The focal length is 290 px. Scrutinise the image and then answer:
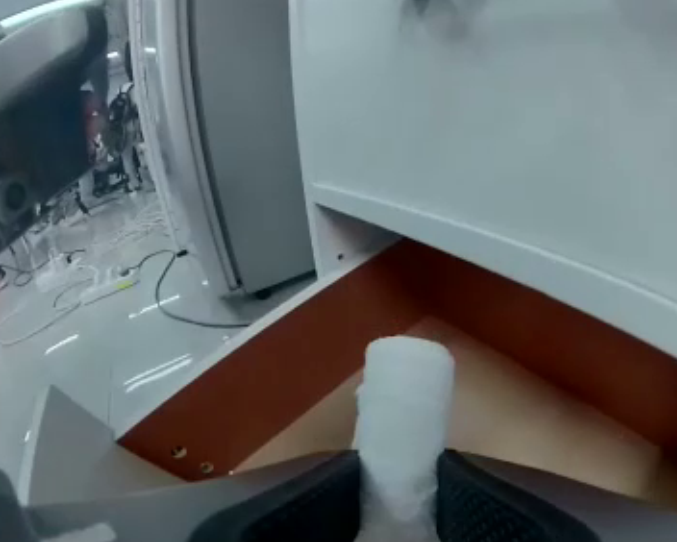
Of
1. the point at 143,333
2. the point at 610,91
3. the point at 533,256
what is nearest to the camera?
the point at 610,91

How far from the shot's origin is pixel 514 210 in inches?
3.41

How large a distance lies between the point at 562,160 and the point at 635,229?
0.095 feet

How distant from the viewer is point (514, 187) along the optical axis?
3.34 inches

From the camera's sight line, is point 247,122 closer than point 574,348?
No

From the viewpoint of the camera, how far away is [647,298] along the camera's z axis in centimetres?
5.0

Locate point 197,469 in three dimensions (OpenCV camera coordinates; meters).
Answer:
(-0.123, 0.156, 0.202)

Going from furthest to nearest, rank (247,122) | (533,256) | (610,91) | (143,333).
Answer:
(143,333)
(247,122)
(533,256)
(610,91)

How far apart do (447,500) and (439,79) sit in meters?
0.155

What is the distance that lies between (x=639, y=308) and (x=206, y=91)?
0.590 m

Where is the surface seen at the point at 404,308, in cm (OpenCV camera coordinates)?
(6.3, 3.6, 27.3)

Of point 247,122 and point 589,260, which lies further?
point 247,122

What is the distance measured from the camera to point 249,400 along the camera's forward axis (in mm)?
214

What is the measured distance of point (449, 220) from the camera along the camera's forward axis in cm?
11.2

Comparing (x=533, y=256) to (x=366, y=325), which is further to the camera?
(x=366, y=325)

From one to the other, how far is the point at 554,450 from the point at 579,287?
166mm

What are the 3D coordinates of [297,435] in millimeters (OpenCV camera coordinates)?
(-41, 141, 232)

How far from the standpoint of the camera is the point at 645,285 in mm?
52

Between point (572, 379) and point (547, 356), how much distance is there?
0.089 ft

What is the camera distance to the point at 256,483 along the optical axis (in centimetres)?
6.7

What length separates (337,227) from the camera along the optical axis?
0.750 feet

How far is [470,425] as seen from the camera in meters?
0.186
